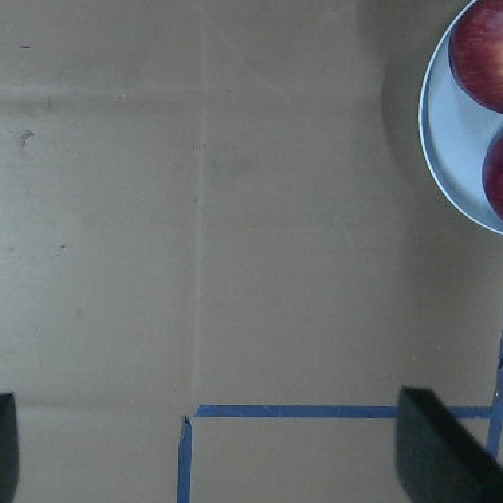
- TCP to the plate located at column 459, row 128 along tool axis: 10 inches
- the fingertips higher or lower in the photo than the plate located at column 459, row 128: lower
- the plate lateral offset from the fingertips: right: 7 inches
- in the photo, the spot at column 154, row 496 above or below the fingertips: below
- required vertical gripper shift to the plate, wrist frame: up: 3 inches
